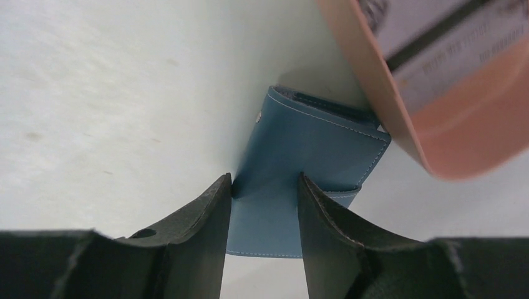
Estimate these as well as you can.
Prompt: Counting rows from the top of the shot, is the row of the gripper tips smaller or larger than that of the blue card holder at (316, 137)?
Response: larger

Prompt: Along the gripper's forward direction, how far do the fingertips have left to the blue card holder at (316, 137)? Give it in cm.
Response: 0.7 centimetres

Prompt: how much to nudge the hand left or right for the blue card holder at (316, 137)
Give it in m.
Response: right by 0.026 metres

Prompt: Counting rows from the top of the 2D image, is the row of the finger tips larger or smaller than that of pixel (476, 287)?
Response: smaller

